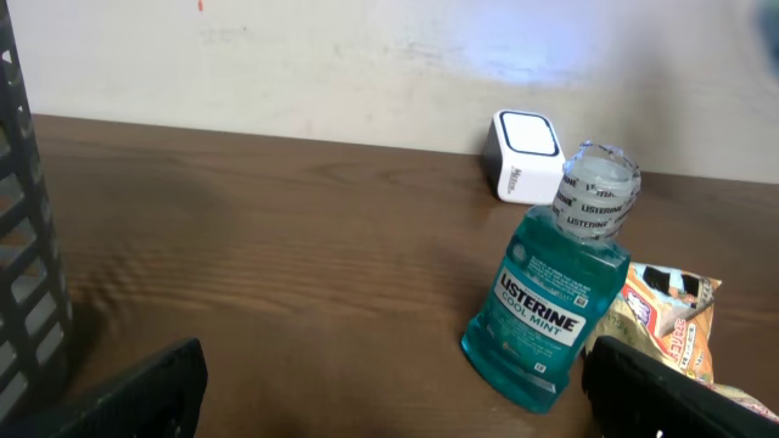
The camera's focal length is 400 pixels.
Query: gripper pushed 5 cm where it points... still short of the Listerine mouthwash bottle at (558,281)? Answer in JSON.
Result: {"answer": true}
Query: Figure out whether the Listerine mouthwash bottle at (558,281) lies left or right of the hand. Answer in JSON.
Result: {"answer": "right"}
